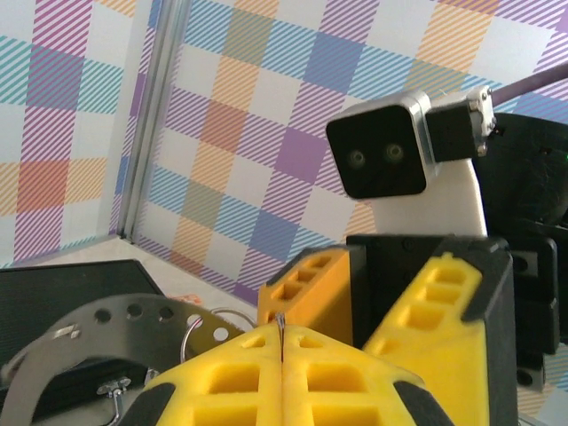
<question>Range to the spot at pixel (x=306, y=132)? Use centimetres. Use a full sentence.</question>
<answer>Looking through the camera, the spot at pixel (x=306, y=132) is about 66.8 centimetres away.</answer>
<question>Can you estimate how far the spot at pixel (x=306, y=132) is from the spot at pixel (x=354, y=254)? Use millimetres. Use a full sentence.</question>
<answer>The actual distance between the spot at pixel (x=354, y=254) and the spot at pixel (x=306, y=132) is close to 541 millimetres.</answer>
